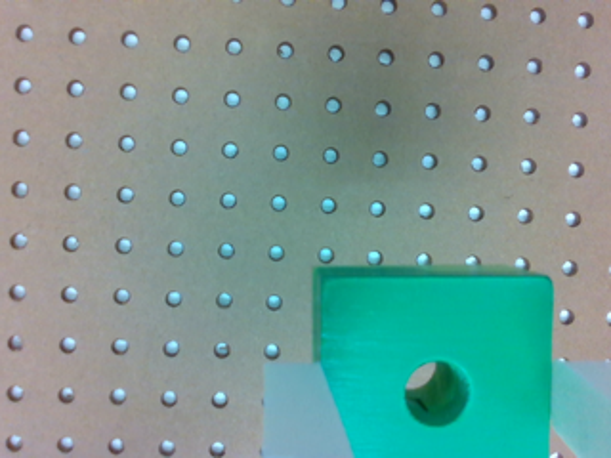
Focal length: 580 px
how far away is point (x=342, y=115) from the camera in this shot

It's about 29.6 centimeters away.

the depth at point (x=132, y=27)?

29.0 centimeters.

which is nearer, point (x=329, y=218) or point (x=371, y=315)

The closer one is point (x=371, y=315).

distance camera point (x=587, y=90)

It's about 30.2 centimeters away.

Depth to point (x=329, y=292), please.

Approximately 14.7 centimeters.

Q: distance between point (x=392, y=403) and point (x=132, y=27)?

Estimated: 22.8 centimeters.

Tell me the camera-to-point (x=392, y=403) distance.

It's roughly 14.8 centimeters from the lens.

